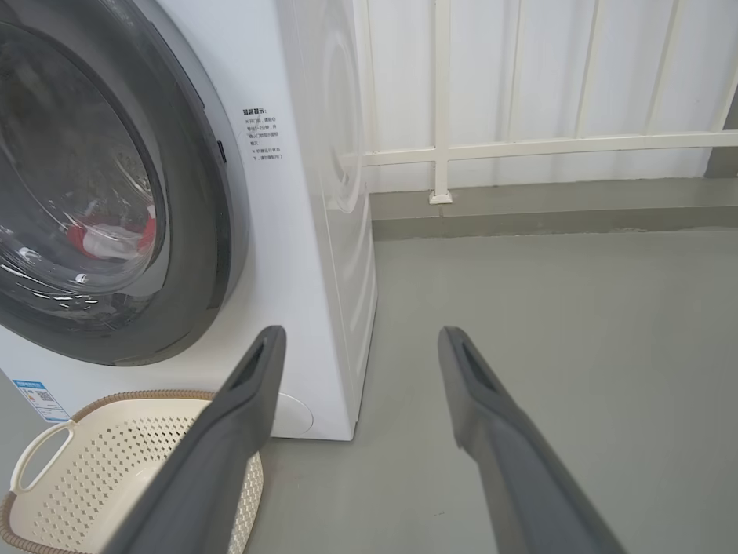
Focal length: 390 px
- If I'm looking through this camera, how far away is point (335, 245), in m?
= 0.477
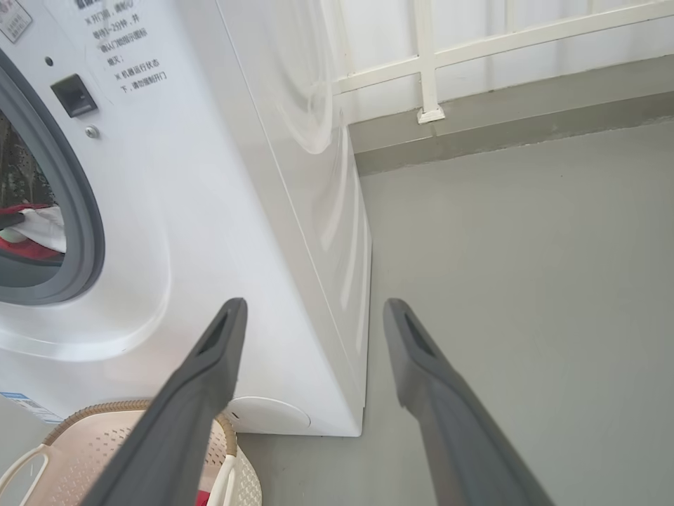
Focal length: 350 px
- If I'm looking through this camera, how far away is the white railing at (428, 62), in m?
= 0.974
